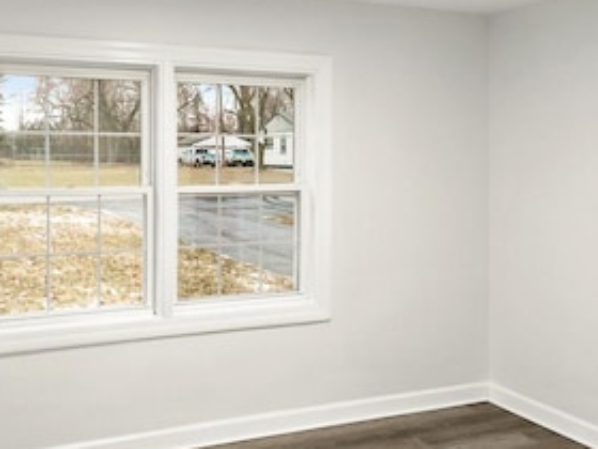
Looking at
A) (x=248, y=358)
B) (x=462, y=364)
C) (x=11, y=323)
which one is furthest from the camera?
(x=462, y=364)

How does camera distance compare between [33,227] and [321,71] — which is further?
[321,71]

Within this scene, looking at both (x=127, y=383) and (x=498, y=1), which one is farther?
(x=498, y=1)

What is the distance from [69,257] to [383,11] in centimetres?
233

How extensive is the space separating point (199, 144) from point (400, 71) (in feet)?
4.33

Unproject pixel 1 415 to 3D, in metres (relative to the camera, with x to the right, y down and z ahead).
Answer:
(-1.45, 0.93, 3.13)

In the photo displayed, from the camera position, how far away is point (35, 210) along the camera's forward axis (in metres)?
3.31

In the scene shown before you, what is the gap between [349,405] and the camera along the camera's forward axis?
4.15m

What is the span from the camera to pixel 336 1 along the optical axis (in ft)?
13.0

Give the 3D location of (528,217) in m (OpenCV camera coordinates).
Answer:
(1.36, -0.05, 4.36)

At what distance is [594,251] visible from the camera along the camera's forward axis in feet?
13.0

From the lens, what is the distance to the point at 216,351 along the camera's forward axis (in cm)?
371

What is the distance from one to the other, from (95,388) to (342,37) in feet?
7.87

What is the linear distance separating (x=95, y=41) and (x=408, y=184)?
81.6 inches

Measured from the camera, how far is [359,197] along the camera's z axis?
4.12m

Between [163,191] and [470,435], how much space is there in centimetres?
224

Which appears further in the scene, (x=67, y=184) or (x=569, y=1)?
(x=569, y=1)

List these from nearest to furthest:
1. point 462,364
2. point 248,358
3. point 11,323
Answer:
point 11,323 → point 248,358 → point 462,364

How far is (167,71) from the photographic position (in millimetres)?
3481

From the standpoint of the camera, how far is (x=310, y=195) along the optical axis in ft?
13.2

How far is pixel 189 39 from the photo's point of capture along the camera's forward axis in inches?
139

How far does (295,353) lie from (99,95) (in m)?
1.83

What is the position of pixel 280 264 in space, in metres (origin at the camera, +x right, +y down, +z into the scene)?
(-0.13, 0.24, 4.11)
